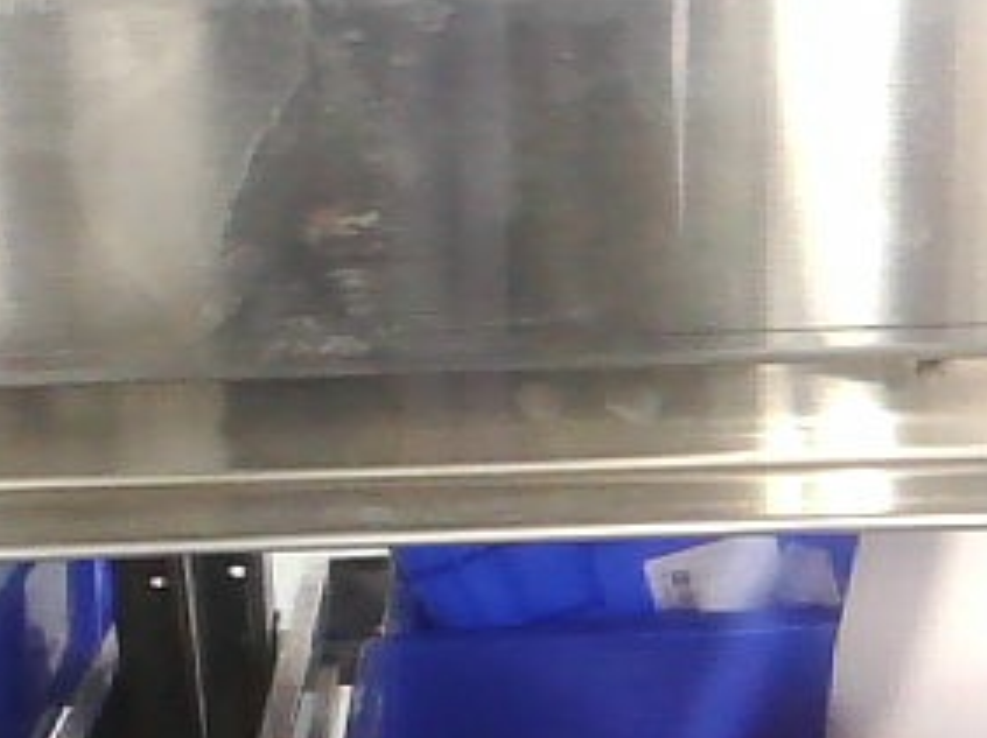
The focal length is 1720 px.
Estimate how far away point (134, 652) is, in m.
1.24
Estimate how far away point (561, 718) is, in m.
0.90
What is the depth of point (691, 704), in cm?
89.6
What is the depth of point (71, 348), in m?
0.28
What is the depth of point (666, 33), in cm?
26.9
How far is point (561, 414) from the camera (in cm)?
31.5
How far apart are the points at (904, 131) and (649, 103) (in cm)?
4.1
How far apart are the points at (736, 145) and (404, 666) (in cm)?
65.8
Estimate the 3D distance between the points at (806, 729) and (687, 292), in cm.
65.8
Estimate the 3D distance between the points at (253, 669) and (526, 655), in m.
0.42
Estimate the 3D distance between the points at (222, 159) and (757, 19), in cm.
8.7
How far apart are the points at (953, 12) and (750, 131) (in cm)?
3.6
